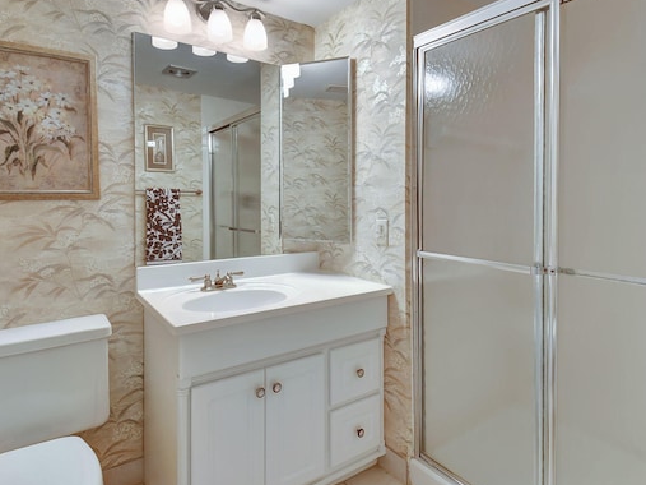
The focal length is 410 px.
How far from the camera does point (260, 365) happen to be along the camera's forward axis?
151 centimetres

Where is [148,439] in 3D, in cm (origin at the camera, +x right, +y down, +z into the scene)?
(-74, 83, 171)

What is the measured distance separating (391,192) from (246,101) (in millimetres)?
865

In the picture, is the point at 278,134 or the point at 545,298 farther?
the point at 278,134

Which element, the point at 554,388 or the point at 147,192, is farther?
the point at 147,192

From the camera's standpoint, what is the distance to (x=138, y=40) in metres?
1.67

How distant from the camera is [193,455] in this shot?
4.49ft

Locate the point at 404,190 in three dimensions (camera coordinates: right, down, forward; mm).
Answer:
(359, -230, 1817)

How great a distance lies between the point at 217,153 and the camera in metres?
1.93

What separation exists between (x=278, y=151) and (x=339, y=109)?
38 cm

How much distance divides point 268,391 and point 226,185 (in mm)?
991

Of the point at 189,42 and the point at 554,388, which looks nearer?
the point at 554,388

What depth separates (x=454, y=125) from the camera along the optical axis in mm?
1673

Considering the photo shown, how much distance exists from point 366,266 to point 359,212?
0.27 meters

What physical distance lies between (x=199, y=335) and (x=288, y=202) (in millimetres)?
999

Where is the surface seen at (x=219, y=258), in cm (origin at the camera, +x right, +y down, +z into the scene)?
(-51, 8, 198)

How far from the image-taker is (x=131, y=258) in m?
1.72

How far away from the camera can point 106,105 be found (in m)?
1.62

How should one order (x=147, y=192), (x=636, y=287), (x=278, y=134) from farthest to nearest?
(x=278, y=134)
(x=147, y=192)
(x=636, y=287)

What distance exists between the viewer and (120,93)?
1657mm

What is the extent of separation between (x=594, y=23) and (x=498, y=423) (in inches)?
54.7

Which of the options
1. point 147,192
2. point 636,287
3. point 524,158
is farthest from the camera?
point 147,192

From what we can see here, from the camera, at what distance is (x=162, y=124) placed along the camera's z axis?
5.78ft
